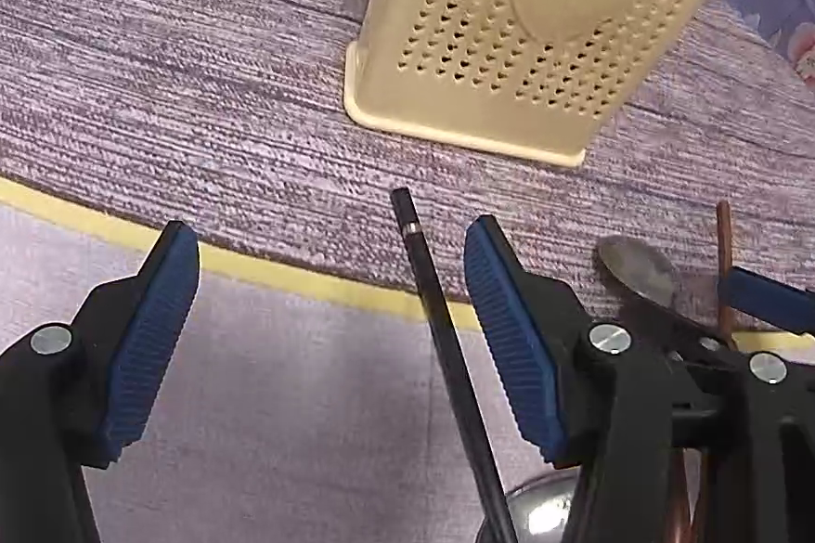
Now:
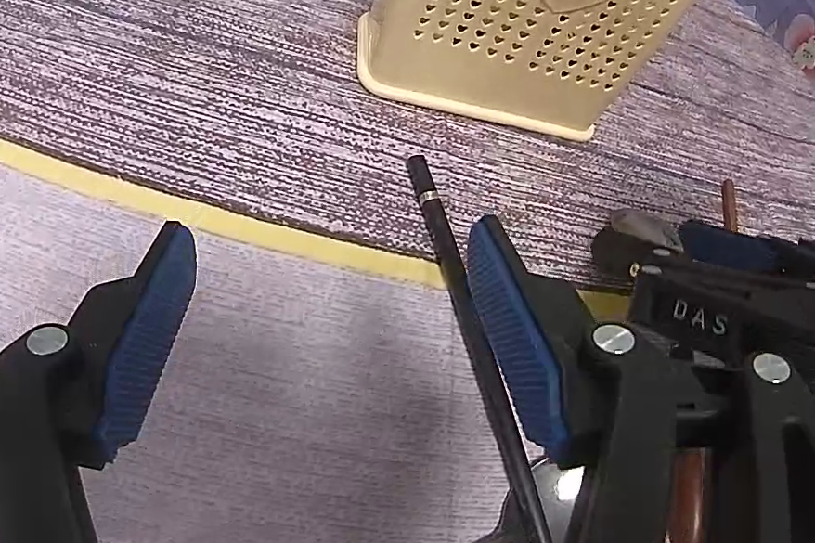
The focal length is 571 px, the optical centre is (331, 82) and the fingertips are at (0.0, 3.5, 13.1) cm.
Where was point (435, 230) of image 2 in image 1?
[417, 262]
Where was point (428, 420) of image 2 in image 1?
[405, 451]
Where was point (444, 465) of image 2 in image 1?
[420, 495]
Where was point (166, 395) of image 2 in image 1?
[150, 424]
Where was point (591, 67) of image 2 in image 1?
[579, 94]
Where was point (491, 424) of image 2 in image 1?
[467, 454]
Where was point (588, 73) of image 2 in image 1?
[576, 101]
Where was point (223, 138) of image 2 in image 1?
[208, 172]
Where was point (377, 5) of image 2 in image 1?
[364, 34]
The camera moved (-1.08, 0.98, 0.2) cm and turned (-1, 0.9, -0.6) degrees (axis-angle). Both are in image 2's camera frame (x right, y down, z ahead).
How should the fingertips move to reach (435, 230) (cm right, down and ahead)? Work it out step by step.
Match in image 1: (417, 262)
Lens distortion: small
Without the rotation = (417, 262) rotated by (1, -0.9, 0.6) degrees = (406, 252)
Shift in x = 406 - 435 = -29 px
Pixels from centre = 406 - 331 = 75 px
Depth = (focal length × move right - pixels from centre × move ahead) / shift = (571 × (-1.08) - 75 × 0.2) / (-29) = (-616.68 - 15) / (-29) = -631.68 / (-29) = 21.8 cm
Right of the camera ≈ 4.1 cm
Down from the camera ≈ 5.8 cm
Offset = (right, down, depth) - fingertips = (4.1, 5.8, 21.8) - (0.0, 3.5, 13.1) = (4.1, 2.3, 8.7) cm
Is that point where the fingertips would close? no
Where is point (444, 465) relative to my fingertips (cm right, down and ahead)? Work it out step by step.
Match in image 1: (420, 495)
Lens distortion: too large to triangulate
Estimated depth ≈ 14.9 cm
Right of the camera ≈ 3.6 cm
Down from the camera ≈ 12.2 cm
Offset = (right, down, depth) - fingertips = (3.6, 12.2, 14.9) - (0.0, 3.5, 13.1) = (3.6, 8.7, 1.8) cm
Is that point where the fingertips would close? no
